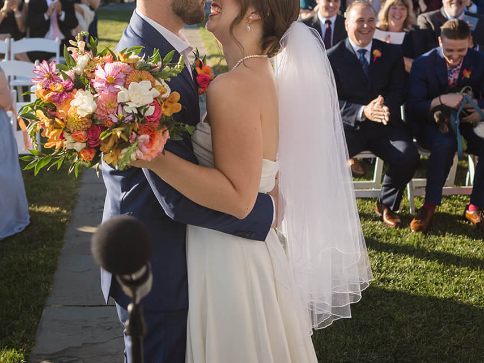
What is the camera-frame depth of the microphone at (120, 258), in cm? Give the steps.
Edges: (136, 219), (137, 301)
True size parallel to the image plane ≈ 17.9 cm
Apparent size = √((137 − 136)² + (301 − 219)²) = 82 px
Focal length ≈ 610 px
Depth = focal length × true size ÷ apparent size = 610 × 17.9 ÷ 82 = 133.2 cm
